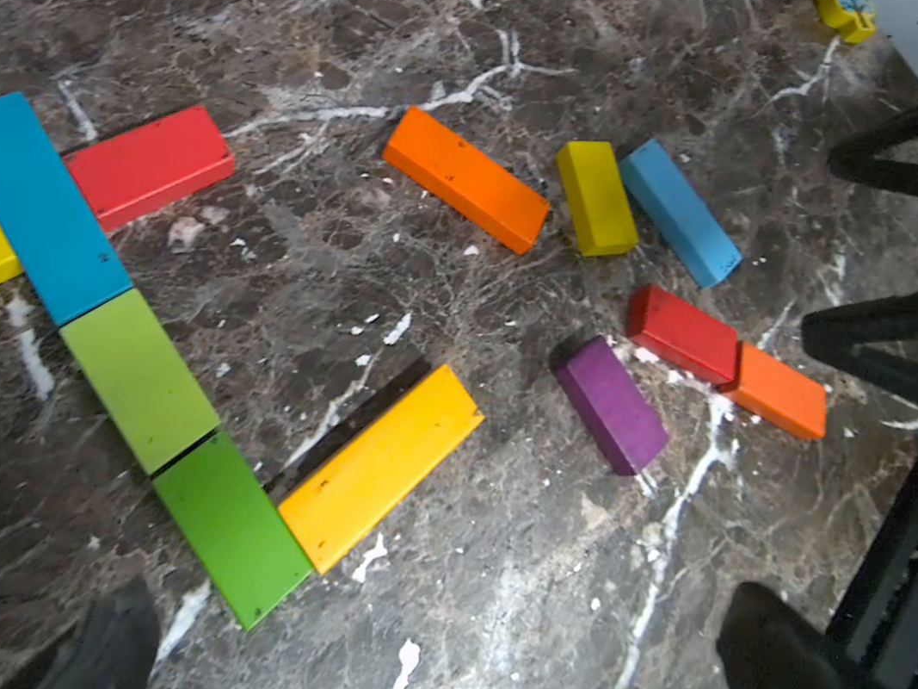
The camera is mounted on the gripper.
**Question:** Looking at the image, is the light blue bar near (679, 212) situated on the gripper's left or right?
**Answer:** Right, that's it.

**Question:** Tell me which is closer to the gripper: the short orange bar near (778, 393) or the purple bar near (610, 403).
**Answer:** Should be the purple bar.

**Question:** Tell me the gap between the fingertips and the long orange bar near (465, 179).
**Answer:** The gap is 8.9in.

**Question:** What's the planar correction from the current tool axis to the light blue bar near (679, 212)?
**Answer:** In the gripper's frame, pointing the fingers straight at the light blue bar near (679, 212) calls for a shift of 5.9in right and 1.2in down.

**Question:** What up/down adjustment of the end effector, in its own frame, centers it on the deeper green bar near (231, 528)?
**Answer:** The up/down move of the end effector in its own frame that lines it up with the deeper green bar near (231, 528) is 3.2in down.

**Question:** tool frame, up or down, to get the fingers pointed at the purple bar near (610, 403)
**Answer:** To aim directly at the purple bar near (610, 403), the end effector must shift, in its own frame, down.

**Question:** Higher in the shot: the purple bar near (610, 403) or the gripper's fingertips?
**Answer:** The purple bar near (610, 403) is higher in the shot.

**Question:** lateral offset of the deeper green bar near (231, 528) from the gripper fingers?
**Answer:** Best guess: 2.8in left.

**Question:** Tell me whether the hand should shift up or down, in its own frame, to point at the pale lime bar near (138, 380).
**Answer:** For pointing at the pale lime bar near (138, 380), the required vertical shift in the gripper's own frame is down.

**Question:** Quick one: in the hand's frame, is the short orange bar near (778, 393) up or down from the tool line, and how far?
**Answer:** In the tool frame, the vertical correction needed to align with the short orange bar near (778, 393) is 4.3in down.

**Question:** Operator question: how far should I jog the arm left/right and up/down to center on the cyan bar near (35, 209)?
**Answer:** Needs 5.9in left and 0.4in up to point at the cyan bar near (35, 209).

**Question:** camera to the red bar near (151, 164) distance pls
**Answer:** Roughly 9.5in.

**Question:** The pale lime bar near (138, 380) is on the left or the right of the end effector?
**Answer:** That's left.

